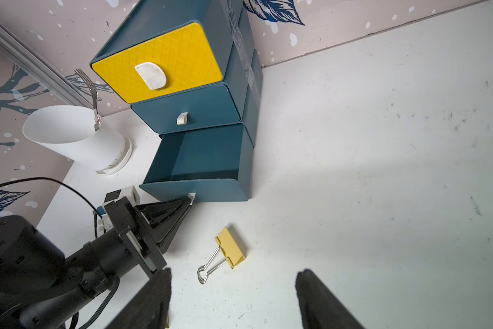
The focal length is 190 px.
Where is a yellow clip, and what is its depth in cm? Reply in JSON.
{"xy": [230, 248], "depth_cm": 28.8}
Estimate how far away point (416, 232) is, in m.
0.233
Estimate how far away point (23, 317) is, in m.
0.184
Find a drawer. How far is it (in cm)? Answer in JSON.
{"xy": [173, 33], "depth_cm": 22.0}
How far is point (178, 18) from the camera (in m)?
0.228
